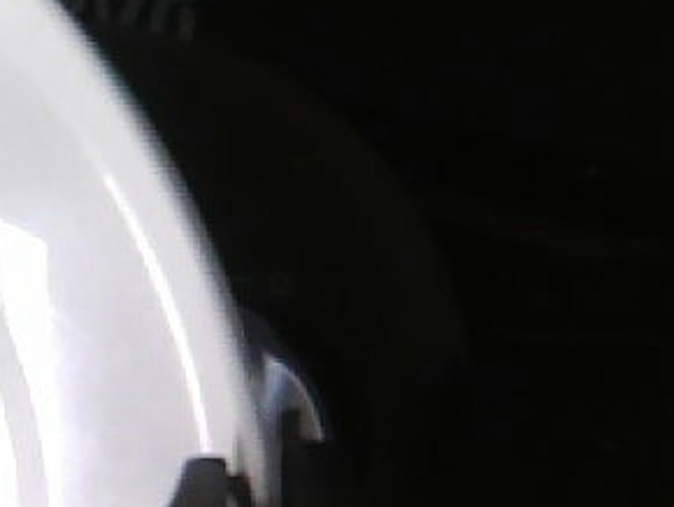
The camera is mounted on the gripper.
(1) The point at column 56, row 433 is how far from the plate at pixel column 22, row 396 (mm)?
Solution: 6 millimetres
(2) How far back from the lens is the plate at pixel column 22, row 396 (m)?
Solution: 0.127 metres
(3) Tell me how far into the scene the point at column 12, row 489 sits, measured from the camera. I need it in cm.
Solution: 12.9 centimetres
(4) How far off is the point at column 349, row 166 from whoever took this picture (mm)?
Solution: 179 millimetres
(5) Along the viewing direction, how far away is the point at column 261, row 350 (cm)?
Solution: 17.9 centimetres
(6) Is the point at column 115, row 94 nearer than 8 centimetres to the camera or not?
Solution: no
